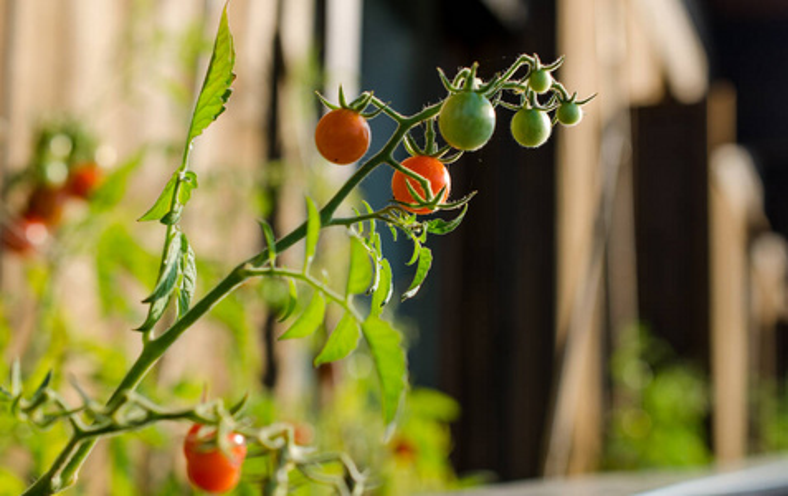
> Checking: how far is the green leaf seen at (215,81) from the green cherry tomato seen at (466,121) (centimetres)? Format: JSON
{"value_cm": 10.6}
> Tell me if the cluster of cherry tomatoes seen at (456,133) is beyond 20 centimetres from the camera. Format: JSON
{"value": true}
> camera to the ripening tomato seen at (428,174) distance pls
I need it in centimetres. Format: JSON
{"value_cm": 60.7}
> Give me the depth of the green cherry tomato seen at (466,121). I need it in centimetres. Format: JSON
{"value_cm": 55.0}
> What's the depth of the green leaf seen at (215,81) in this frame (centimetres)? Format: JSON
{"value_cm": 58.3}
